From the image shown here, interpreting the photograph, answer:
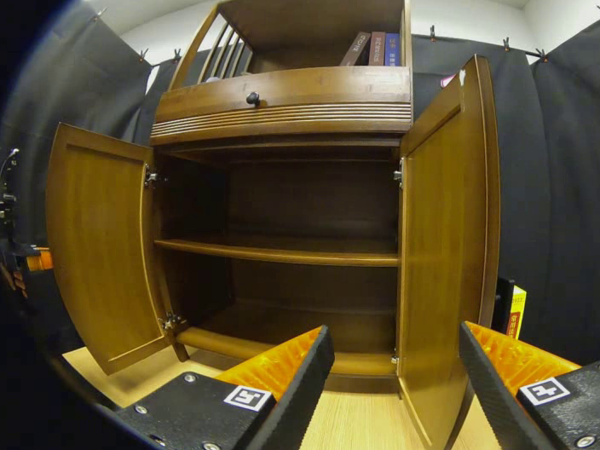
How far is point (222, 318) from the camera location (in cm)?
77.6

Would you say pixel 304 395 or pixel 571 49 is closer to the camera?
pixel 304 395

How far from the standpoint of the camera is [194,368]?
0.62 metres

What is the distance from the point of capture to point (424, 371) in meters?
0.28

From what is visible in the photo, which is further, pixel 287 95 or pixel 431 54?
pixel 431 54

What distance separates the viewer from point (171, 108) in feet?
1.79

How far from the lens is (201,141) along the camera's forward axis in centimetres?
52.7

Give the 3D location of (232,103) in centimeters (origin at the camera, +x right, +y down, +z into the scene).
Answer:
(-15.7, -26.8, 50.1)

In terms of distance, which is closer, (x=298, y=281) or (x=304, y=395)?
(x=304, y=395)

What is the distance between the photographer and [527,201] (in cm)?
76.6

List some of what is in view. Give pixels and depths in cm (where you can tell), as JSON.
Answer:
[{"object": "knob", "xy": [252, 97], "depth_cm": 46.3}, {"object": "brown wooden shoe cabinet", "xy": [286, 96], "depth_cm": 46.7}, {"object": "bare shelf", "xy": [278, 252], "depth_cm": 52.5}, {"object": "light wooden floor", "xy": [363, 433]}]

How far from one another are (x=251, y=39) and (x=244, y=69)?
14.1 centimetres

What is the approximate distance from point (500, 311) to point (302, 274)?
2.349 feet

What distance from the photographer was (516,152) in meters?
0.77

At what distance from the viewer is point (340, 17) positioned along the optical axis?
2.110 feet

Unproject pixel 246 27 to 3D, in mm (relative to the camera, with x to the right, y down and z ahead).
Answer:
(-276, -775, 742)

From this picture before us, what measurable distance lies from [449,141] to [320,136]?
29.1cm

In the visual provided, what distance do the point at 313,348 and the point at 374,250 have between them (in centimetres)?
42.8
